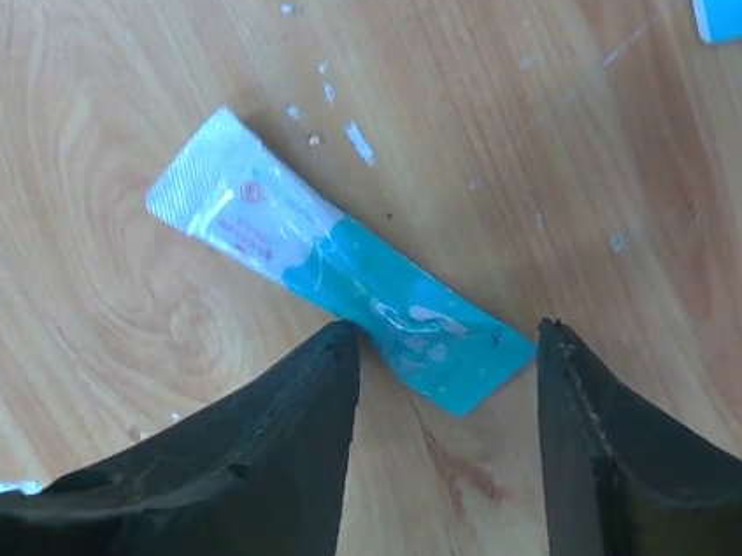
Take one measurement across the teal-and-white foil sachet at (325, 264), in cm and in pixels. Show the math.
True span ≈ 7.7 cm
Endpoints: (179, 152), (492, 393)
Span in the image = √((492 - 179)² + (393 - 152)²) = 395 px
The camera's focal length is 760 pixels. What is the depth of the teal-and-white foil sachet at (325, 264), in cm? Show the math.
Depth = focal length × true span / span in the image = 760 × 7.7 / 395 = 14.8 cm
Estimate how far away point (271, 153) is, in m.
0.139
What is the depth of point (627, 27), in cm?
13.9
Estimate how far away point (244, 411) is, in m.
0.098
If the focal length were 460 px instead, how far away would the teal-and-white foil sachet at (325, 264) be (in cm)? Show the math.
Depth = focal length × true span / span in the image = 460 × 7.7 / 395 = 9.0 cm
